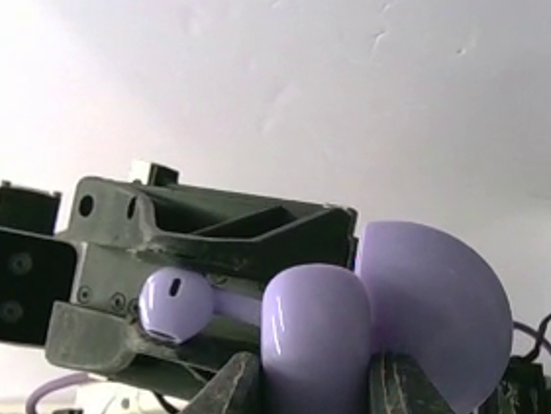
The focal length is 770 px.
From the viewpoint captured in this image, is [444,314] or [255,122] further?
[255,122]

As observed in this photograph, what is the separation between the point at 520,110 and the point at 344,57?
7.34 inches

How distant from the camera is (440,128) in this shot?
79.7cm

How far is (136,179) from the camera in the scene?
0.286m

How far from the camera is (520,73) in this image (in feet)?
2.484

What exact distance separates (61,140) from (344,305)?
79.1 cm

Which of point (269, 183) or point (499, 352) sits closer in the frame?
point (499, 352)

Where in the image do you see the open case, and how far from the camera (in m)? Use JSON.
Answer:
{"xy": [318, 316], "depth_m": 0.133}

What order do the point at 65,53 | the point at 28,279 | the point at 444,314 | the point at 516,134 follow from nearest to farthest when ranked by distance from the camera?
1. the point at 444,314
2. the point at 28,279
3. the point at 516,134
4. the point at 65,53

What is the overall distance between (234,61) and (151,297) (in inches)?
26.16

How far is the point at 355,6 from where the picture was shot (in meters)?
0.764

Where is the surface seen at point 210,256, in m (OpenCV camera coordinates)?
(-0.020, 0.016, 0.251)

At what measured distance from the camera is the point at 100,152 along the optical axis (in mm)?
880

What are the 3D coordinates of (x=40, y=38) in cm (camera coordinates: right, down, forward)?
(-23.8, -17.0, 83.7)

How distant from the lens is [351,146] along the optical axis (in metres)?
0.823

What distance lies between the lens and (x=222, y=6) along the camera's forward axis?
789 millimetres

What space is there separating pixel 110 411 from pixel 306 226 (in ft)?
0.920

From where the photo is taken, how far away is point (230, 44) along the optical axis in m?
0.802
